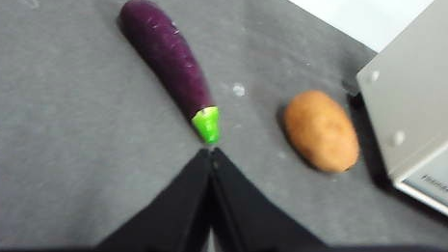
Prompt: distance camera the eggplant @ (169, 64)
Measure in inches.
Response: Approximately 16.0 inches.

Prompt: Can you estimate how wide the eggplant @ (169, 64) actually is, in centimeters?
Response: Approximately 3.9 centimeters.

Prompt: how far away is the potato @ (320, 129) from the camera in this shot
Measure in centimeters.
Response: Approximately 43.5 centimeters.

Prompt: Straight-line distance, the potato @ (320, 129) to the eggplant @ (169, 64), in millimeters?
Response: Approximately 164 millimeters.

